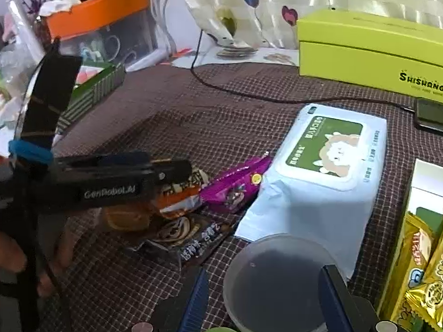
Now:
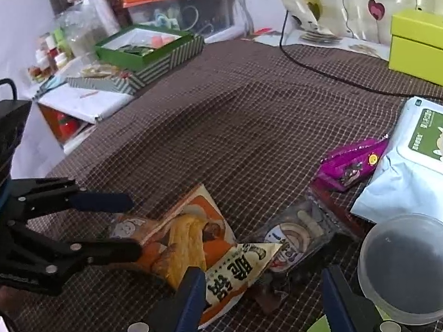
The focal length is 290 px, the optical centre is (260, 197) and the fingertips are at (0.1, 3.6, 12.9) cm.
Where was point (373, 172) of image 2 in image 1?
[257, 191]
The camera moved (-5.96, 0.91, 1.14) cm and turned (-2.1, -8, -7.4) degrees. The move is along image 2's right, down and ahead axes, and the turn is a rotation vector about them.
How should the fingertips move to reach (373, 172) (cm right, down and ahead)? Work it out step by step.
Same point in image 1: (257, 191)
Lens distortion: too large to triangulate
Depth ≈ 22.8 cm
Right of the camera ≈ 9.3 cm
Down from the camera ≈ -2.1 cm
Offset = (right, down, depth) - fingertips = (9.3, -2.1, 22.8) - (0.1, 3.6, 12.9) = (9.2, -5.7, 9.9) cm
Would closing now pinch that exact spot? no
